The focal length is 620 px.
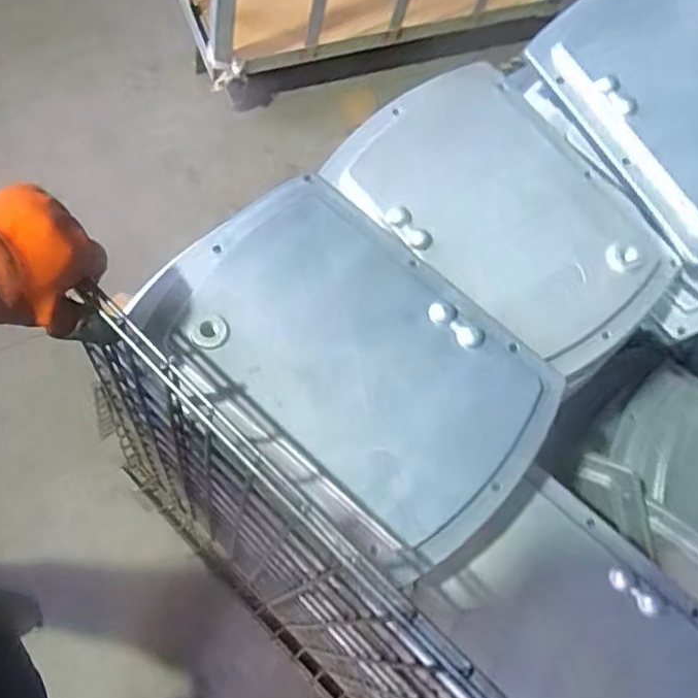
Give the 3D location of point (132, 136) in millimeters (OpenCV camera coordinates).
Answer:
(-633, -597, 1800)

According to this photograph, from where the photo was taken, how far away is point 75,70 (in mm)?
1750

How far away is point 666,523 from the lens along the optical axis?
0.916m

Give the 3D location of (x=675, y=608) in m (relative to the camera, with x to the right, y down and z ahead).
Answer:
(0.321, 0.269, 0.676)

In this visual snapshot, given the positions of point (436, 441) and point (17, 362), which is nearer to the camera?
point (436, 441)

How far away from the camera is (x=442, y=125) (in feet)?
2.602

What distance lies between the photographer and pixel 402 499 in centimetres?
58.0

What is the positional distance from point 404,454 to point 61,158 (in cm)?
157.6

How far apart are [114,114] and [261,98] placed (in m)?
0.415

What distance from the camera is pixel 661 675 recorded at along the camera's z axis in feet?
2.121

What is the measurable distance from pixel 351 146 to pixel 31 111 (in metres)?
1.366

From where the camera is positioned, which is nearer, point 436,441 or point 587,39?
point 436,441

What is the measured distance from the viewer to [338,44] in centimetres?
183.0

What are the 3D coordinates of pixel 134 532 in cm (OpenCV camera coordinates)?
(-47.3, 40.4, 126.2)

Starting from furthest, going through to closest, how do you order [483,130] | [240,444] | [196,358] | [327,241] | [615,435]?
[615,435], [483,130], [327,241], [196,358], [240,444]

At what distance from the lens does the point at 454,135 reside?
2.586 feet

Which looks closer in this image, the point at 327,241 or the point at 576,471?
the point at 327,241

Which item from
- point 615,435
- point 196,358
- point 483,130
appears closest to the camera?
point 196,358

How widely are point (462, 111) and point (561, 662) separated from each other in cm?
61.1

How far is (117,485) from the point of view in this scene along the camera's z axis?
1.288 metres

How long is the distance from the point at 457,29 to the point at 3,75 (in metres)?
1.263

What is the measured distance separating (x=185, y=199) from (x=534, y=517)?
144.4 cm

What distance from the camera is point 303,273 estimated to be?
0.626m
